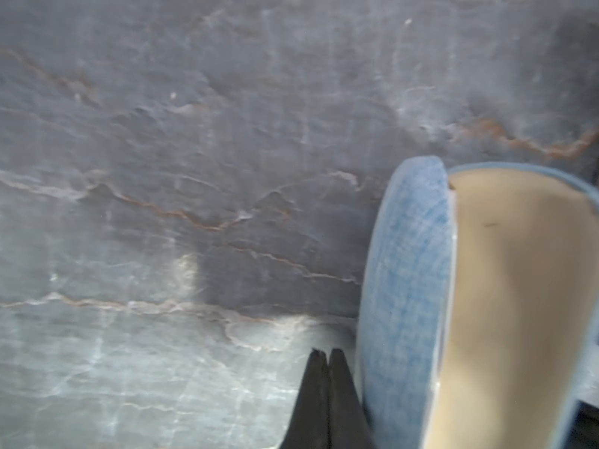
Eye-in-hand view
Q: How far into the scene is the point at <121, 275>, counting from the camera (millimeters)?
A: Seen from the camera, the point at <121, 275> lies at a depth of 97 millimeters.
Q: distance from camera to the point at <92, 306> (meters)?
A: The point at <92, 306> sits 0.098 meters from the camera.
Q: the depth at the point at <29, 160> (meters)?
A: The point at <29, 160> appears at a camera distance of 0.083 meters.
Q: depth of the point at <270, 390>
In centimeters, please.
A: Seen from the camera, the point at <270, 390> lies at a depth of 12.3 centimeters.
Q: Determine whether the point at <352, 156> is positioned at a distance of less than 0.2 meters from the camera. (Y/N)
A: Y
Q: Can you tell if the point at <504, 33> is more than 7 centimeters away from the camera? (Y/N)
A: Y
